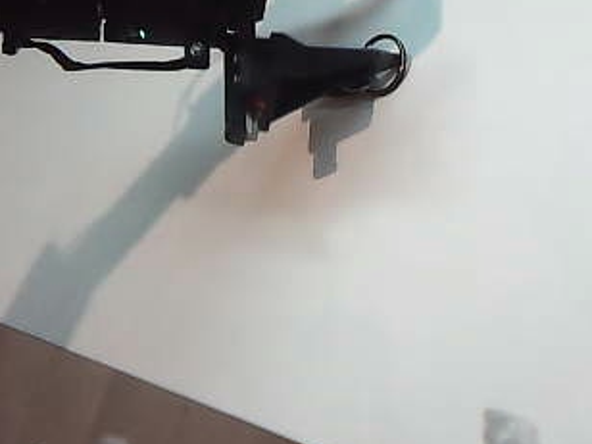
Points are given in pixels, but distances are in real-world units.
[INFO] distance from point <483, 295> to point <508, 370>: 0.04 m.
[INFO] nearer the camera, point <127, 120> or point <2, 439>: Point <127, 120>.
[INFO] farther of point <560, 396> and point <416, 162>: Point <416, 162>.
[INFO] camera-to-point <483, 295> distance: 0.37 m.
